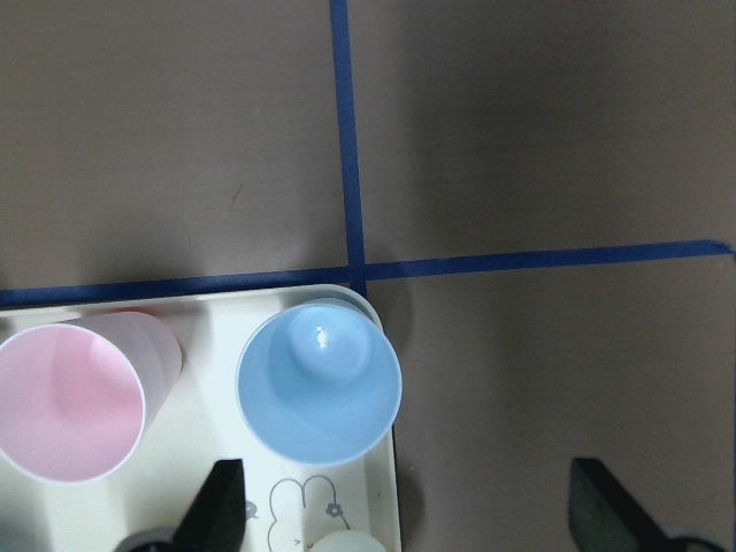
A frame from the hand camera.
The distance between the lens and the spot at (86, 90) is 30.7 centimetres.
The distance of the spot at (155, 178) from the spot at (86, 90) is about 6.3 centimetres.
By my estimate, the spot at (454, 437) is 33.8 centimetres from the camera.
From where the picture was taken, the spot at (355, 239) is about 32.2 centimetres away.
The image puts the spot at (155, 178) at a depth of 31.5 centimetres.
